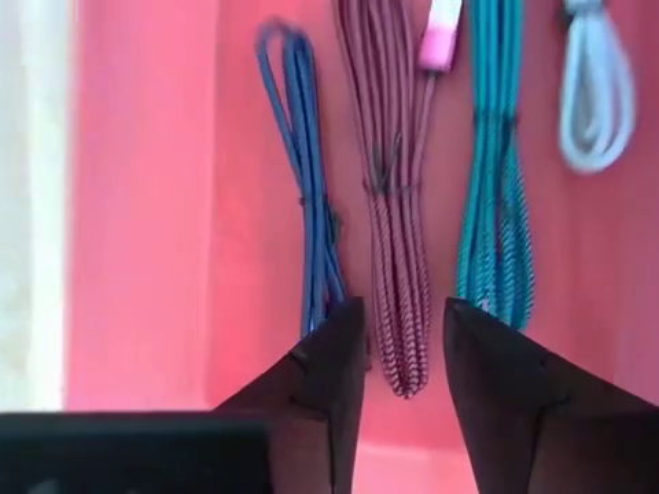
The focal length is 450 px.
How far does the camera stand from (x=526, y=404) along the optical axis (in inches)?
2.48

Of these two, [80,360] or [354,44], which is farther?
[80,360]

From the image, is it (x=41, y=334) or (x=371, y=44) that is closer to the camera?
(x=371, y=44)

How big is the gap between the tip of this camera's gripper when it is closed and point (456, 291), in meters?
0.060

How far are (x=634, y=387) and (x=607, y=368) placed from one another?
0.46 inches

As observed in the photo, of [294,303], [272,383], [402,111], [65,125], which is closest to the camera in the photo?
[272,383]

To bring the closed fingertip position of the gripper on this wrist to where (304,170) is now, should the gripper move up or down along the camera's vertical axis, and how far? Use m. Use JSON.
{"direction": "up", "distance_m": 0.046}

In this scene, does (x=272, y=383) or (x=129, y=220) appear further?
(x=129, y=220)

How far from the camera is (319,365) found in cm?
7.1

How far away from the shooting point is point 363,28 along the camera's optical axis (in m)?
0.161

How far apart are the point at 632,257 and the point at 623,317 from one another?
0.022m

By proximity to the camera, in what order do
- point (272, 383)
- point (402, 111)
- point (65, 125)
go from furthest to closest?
point (65, 125)
point (402, 111)
point (272, 383)

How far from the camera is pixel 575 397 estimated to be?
0.060 metres

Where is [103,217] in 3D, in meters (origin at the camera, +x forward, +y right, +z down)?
(0.199, -0.096, -0.013)

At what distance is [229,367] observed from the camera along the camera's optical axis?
7.45 inches

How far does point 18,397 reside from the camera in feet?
0.696

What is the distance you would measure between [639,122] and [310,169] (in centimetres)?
12.1

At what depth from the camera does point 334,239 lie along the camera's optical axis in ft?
0.562

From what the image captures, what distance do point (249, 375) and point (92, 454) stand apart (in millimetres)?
156

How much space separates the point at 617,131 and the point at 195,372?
0.612ft

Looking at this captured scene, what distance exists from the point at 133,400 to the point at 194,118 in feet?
0.401

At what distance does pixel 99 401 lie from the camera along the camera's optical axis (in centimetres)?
20.3

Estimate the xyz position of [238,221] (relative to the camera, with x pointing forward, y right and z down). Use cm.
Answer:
(18.7, -3.7, -1.0)

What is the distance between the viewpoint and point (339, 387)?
0.212 feet

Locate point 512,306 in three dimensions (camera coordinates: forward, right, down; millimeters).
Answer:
(153, 65, 21)

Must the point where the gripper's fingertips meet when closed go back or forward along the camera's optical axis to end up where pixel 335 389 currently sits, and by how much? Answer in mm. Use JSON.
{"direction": "back", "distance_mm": 44}

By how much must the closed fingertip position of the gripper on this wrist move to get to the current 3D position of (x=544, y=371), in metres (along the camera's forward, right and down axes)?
(-0.040, 0.013, 0.002)
